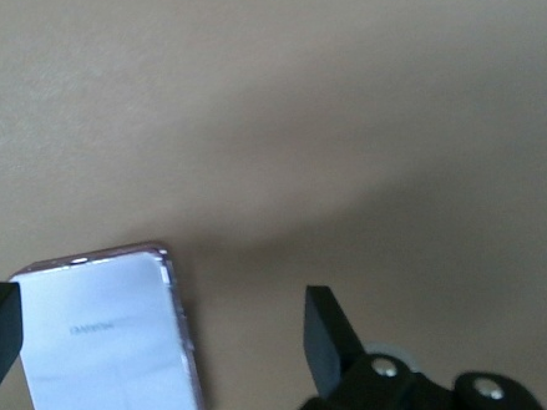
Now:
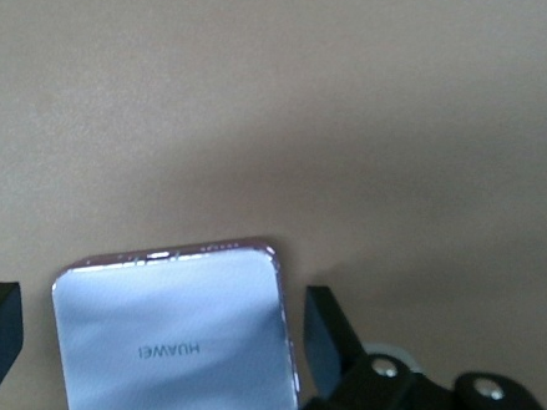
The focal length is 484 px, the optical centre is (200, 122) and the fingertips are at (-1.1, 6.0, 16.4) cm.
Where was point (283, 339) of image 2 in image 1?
[170, 316]
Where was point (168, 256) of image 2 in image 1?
[86, 261]
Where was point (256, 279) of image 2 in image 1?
[147, 275]
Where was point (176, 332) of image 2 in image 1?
[95, 315]
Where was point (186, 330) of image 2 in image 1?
[101, 313]
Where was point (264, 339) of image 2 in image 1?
[157, 316]
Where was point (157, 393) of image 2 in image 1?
[85, 361]
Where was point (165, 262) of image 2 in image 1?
[83, 265]
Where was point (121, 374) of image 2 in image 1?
[59, 348]
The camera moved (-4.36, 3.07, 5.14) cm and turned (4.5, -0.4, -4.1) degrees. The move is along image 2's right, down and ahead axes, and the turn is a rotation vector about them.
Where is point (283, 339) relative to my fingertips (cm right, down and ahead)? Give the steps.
Match in image 1: (170, 316)
Lens distortion: small
With the camera's turn undone = (170, 316) rotated by (-4.5, 0.4, 4.1) degrees = (157, 359)
Disparity in x = 157 - 283 = -126 px
Pixels from centre = 157 - 200 = -43 px
Depth = (focal length × move right - pixels from centre × move ahead) / disparity = (484 × (-4.36) - (-43) × 5.14) / (-126) = (-2110.24 - (-221.02)) / (-126) = -1889.22 / (-126) = 15.0 cm
Right of the camera = (x - centre x) × depth / focal length = (283 - 200) × 15.0 / 484 = 2.6 cm
Down from the camera = (y - centre y) × depth / focal length = (339 - 122) × 15.0 / 484 = 6.7 cm
From the fingertips = (right, down, depth) - fingertips = (2.6, 6.7, 15.0) - (-1.1, 6.0, 16.4) = (3.7, 0.7, -1.4) cm
Between the fingers? maybe
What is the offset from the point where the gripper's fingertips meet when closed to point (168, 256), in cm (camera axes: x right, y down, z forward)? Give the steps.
Match in image 1: (86, 261)
Lens distortion: small
With the camera's turn undone = (86, 261) rotated by (-4.5, 0.4, 4.1) degrees = (75, 294)
Disparity in x = 75 - 168 = -93 px
Pixels from centre = 75 - 200 = -125 px
Depth = (focal length × move right - pixels from centre × move ahead) / disparity = (484 × (-4.36) - (-125) × 5.14) / (-93) = (-2110.24 - (-642.5)) / (-93) = -1467.74 / (-93) = 15.8 cm
Right of the camera = (x - centre x) × depth / focal length = (168 - 200) × 15.8 / 484 = -1.0 cm
Down from the camera = (y - centre y) × depth / focal length = (256 - 122) × 15.8 / 484 = 4.4 cm
From the fingertips = (right, down, depth) - fingertips = (-1.0, 4.4, 15.8) - (-1.1, 6.0, 16.4) = (0.1, -1.6, -0.6) cm
Between the fingers? maybe
